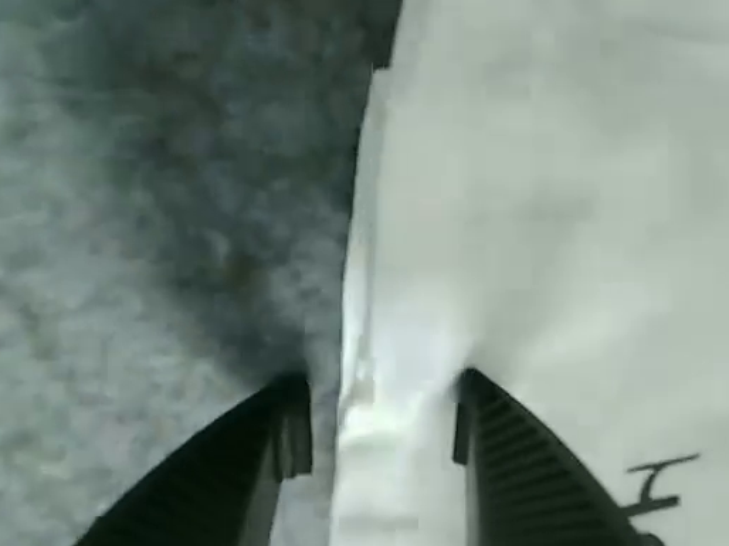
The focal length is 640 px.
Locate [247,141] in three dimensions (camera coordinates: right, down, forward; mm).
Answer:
(-16, -18, 88)

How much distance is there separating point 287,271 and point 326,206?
0.53 inches

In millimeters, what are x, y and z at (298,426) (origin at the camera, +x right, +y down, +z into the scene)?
(-12, 28, 116)

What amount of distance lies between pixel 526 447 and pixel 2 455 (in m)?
0.10

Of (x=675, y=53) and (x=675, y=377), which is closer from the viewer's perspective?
(x=675, y=53)

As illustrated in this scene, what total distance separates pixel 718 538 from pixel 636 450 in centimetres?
3.9

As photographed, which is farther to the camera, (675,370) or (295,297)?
(675,370)

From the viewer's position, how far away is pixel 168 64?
0.08 m

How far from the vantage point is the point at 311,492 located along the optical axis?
0.14 meters

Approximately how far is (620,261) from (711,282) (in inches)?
0.78

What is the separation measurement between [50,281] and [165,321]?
1.8 cm

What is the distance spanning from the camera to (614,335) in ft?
0.39

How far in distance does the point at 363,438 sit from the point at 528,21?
80 millimetres

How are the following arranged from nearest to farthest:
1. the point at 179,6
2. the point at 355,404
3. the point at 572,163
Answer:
the point at 179,6
the point at 572,163
the point at 355,404

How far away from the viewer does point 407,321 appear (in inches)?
4.34

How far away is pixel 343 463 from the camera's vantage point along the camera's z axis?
0.421 feet

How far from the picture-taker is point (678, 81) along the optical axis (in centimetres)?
9.3

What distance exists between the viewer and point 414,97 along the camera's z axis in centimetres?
8.8

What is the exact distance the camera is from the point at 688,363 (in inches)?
4.97

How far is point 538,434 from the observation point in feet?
0.34

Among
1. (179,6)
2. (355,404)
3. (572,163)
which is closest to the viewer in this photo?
(179,6)

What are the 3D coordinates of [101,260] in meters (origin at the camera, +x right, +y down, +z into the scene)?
(-0.040, -0.002, 0.096)

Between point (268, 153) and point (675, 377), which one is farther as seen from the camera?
point (675, 377)
